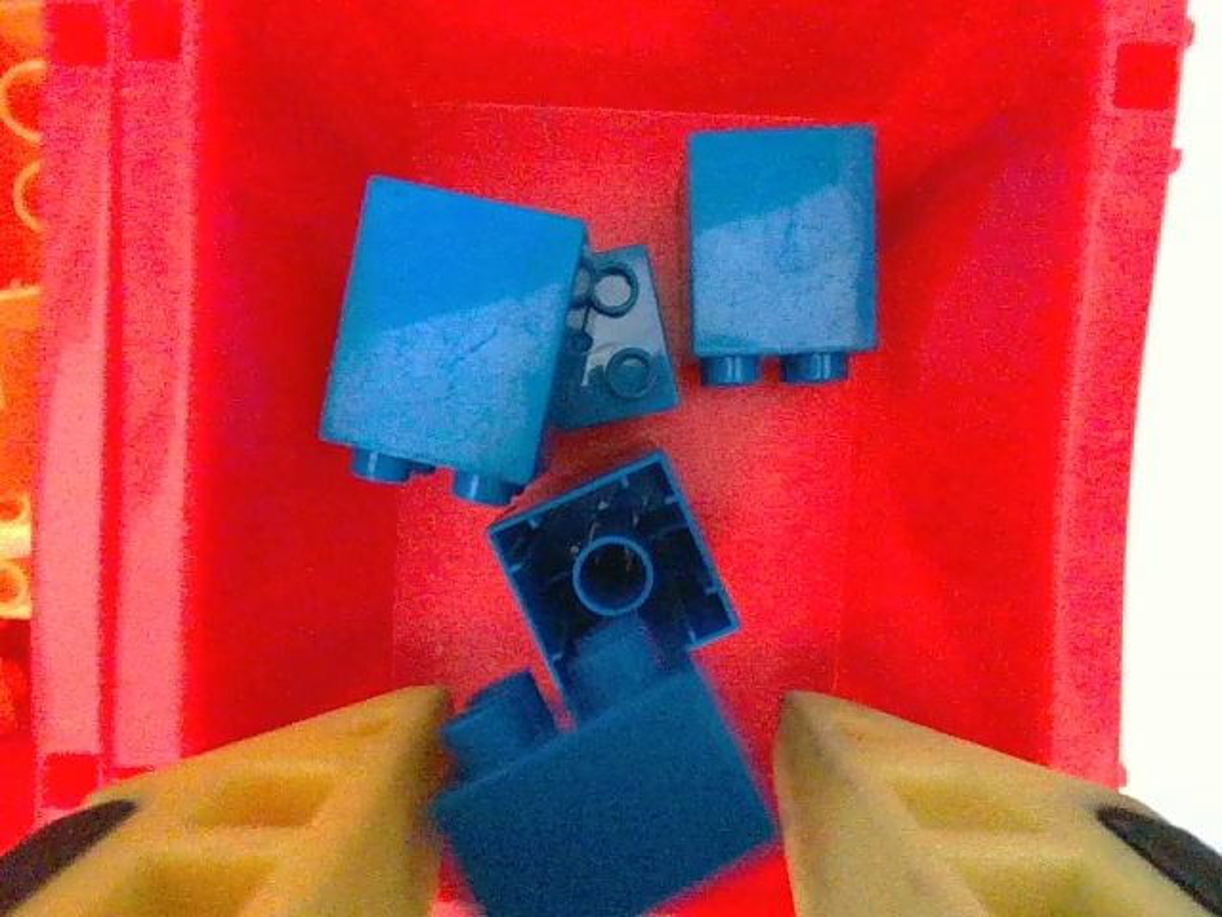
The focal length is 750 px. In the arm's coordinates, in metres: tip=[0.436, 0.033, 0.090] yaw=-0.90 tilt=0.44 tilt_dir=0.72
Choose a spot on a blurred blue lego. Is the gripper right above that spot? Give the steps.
Blurred blue lego: at (602, 805)
Where the gripper would land: (618, 726)
Offset right in the image ≈ -0.001 m
Offset up in the image ≈ -0.002 m
Image right, in the arm's axes = (cos(yaw), sin(yaw)) = (cos(-0.90), sin(-0.90)) = (0.622, -0.783)
Image up, in the arm's axes = (-sin(yaw), cos(yaw)) = (0.783, 0.622)
Move = offset right × image right + offset up × image up = -0.001 × (0.622, -0.783) + (-0.002) × (0.783, 0.622) = (-0.002, 0.000) m
Goal = tip + move = (0.436, 0.033) + (-0.002, 0.000) = (0.434, 0.033) m
Distance to move = √((-0.002)² + 0.000²) = 0.002 m
Lined up (within 0.02 m)? 0.002 < 0.02, so yes
